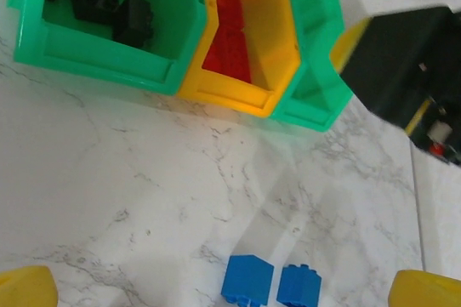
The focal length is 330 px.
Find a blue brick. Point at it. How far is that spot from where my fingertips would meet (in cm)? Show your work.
Where the fingertips would meet: at (222, 285), depth ~ 9.5 cm
Blue brick: at (247, 280), depth ~ 29.5 cm
Forward = object depth - fingertip depth = 29.5 - 9.5 = 20.0 cm
Right of the fingertips ~ 2.5 cm
Down from the fingertips ~ 5.8 cm
Straight-line distance = sqrt(forward**2 + right**2 + down**2) = sqrt(20.0**2 + 2.5**2 + 5.8**2) = 21.0 cm
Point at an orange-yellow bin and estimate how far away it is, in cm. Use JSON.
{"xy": [270, 31], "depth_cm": 35.6}
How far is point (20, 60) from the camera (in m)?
0.209
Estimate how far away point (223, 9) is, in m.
0.358
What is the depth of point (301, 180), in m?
0.436
